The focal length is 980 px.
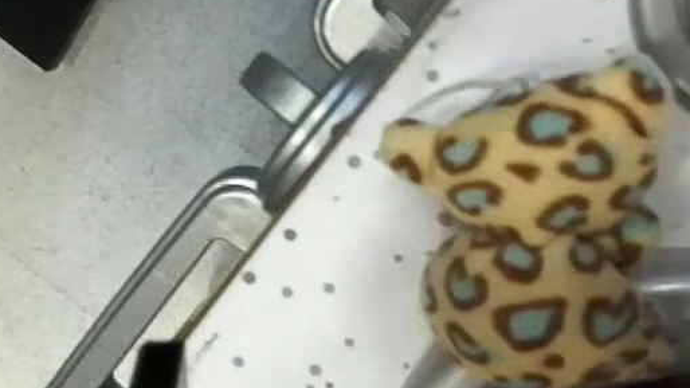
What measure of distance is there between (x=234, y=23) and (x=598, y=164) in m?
0.620

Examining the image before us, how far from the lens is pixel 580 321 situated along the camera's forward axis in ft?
0.647

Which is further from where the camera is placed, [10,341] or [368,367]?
[10,341]

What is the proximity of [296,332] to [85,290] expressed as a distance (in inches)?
27.49

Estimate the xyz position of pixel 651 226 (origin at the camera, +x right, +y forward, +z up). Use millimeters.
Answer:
(60, 196, -7)

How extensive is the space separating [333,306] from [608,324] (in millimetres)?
61

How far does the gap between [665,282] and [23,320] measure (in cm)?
80.0

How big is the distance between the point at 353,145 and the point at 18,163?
713 mm

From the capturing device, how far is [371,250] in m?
0.218

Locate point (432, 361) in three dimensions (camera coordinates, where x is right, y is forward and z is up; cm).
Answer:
(2.0, 22.1, -3.8)

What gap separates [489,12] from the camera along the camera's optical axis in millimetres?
198

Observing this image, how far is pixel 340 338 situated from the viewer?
0.225 m

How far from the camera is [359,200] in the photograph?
215mm

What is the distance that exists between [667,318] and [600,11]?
0.211ft

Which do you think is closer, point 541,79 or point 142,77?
point 541,79

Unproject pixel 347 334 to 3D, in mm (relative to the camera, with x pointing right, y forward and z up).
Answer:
(0, 225, -32)

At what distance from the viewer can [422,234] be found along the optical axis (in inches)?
8.45

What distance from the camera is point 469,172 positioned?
19.7 centimetres

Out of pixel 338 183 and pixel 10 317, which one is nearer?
pixel 338 183

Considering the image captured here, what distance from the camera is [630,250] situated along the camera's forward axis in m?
0.197

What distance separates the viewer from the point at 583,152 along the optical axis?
0.625 ft
